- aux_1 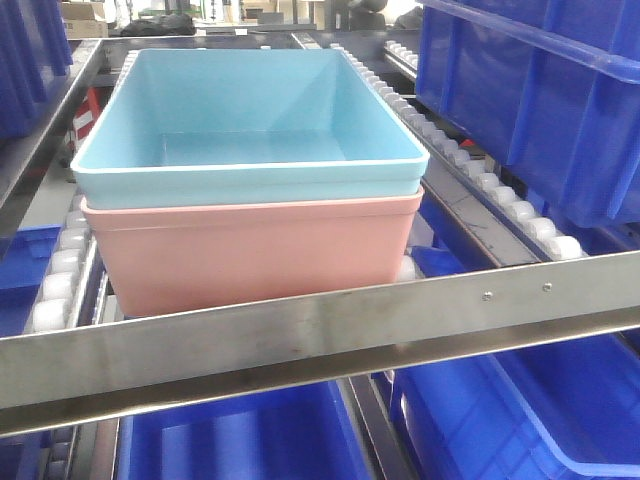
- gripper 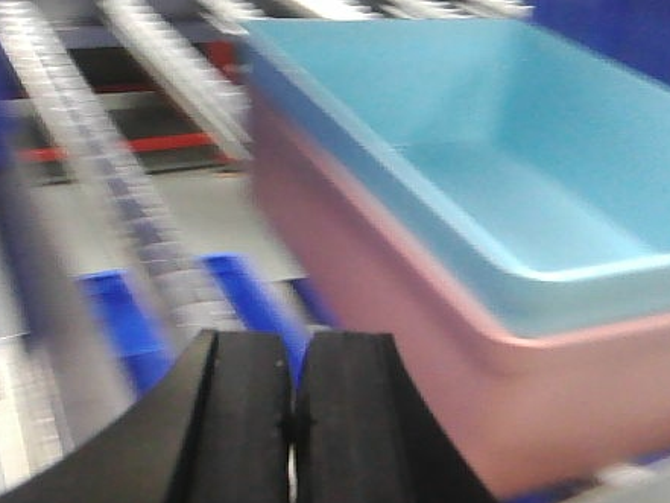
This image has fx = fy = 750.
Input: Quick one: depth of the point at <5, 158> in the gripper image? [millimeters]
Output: 551 mm
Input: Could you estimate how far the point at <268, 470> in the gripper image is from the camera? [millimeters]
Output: 87 mm
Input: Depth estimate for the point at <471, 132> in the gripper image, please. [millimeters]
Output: 579 mm
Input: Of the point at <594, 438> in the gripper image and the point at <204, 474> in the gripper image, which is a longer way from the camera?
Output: the point at <594, 438> in the gripper image
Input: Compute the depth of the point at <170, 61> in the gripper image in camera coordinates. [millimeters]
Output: 884 mm
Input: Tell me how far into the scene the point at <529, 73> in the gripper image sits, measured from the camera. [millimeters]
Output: 578 mm
